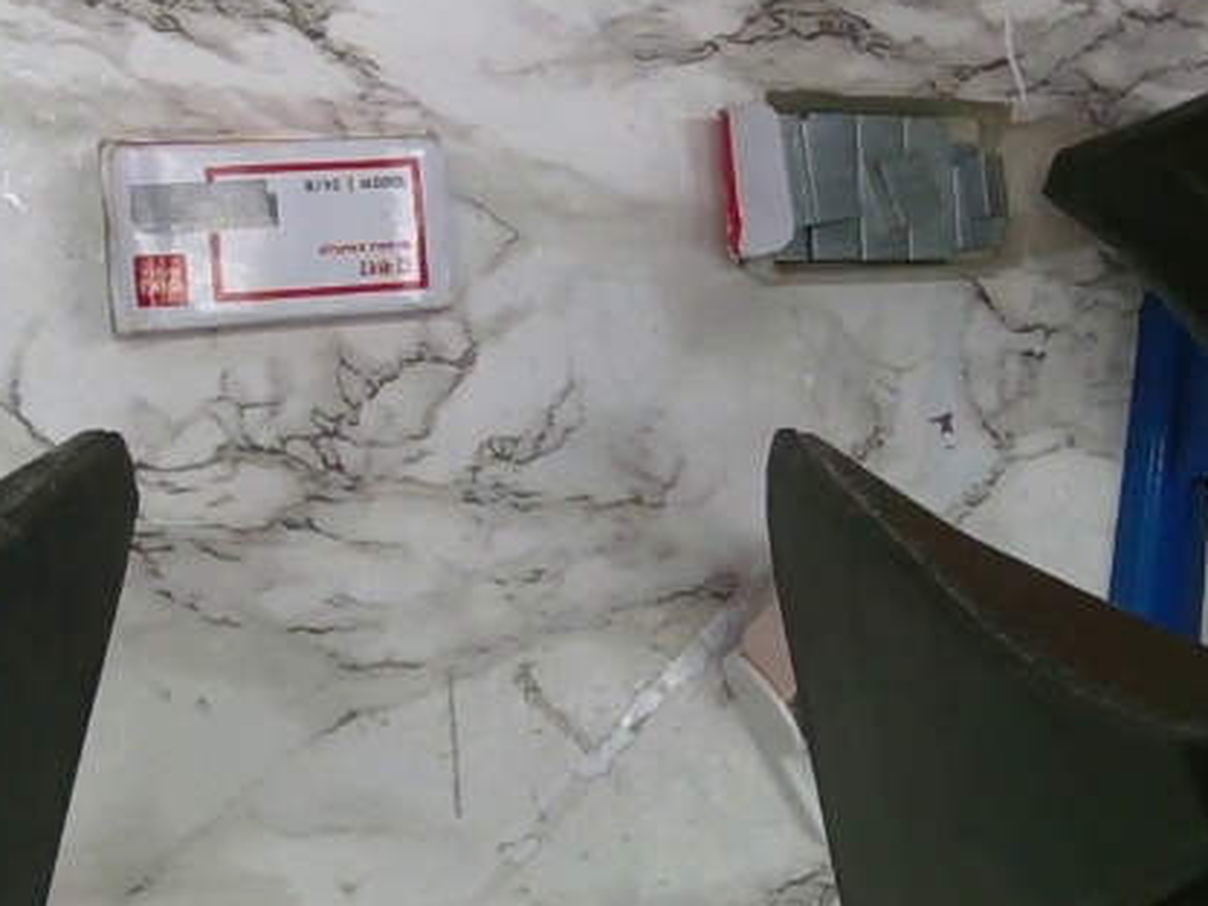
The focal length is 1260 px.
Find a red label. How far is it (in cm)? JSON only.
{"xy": [157, 264], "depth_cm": 24.4}
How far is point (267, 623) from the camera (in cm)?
26.2
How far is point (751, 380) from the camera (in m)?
0.294
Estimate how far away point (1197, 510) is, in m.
0.314
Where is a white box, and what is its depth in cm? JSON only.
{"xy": [267, 230], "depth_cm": 25.0}
